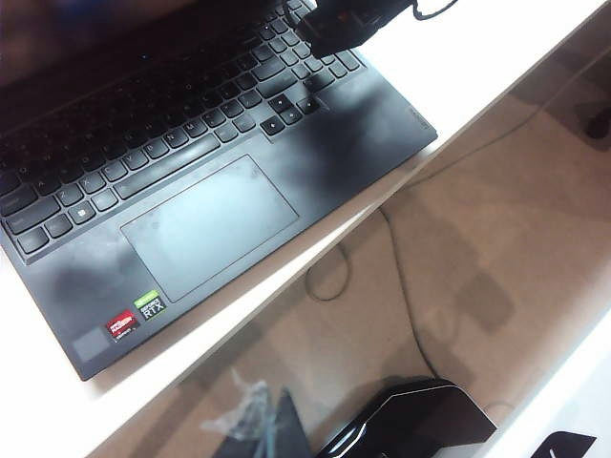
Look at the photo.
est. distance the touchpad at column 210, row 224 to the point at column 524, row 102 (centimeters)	141
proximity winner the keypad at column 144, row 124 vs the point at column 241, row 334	keypad at column 144, row 124
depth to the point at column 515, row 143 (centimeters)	137
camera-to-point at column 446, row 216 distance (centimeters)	124
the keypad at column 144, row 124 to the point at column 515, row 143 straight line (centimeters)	127
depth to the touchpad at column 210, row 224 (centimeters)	35
